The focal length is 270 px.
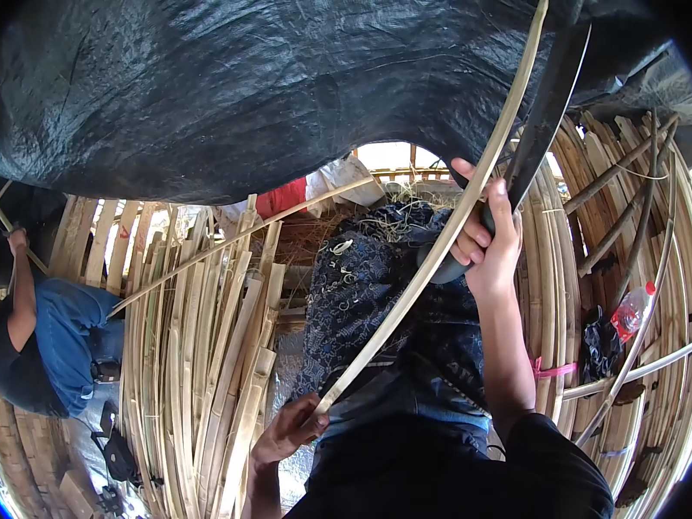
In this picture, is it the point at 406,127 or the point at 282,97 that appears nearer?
the point at 282,97

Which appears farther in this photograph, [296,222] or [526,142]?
[296,222]

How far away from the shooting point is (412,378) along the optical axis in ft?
1.483

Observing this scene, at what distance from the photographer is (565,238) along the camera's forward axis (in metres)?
0.465

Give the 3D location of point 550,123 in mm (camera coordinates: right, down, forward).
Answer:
(207, -138, 180)

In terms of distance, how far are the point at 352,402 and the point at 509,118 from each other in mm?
481

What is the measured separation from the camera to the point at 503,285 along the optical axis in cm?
25.2

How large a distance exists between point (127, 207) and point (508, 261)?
116.3cm

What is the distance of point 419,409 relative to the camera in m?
0.379

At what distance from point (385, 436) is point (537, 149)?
0.460 metres

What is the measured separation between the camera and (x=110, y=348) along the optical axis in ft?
1.962

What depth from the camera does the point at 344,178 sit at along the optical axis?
1011 millimetres

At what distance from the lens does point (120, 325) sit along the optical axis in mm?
631

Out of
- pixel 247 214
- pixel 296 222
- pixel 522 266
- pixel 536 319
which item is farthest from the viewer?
pixel 296 222

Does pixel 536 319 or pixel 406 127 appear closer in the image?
pixel 536 319

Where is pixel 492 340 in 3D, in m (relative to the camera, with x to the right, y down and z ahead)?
(0.190, 0.103, 0.293)

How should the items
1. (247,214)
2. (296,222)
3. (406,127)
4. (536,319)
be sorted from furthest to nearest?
(296,222) > (406,127) > (247,214) > (536,319)

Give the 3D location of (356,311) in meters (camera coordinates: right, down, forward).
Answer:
(0.021, 0.098, 0.500)

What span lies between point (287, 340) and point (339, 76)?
1.940 ft

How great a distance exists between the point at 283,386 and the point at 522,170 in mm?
609

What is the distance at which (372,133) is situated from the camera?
72.1 centimetres

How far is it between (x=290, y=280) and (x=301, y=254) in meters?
0.119

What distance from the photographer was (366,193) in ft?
3.588
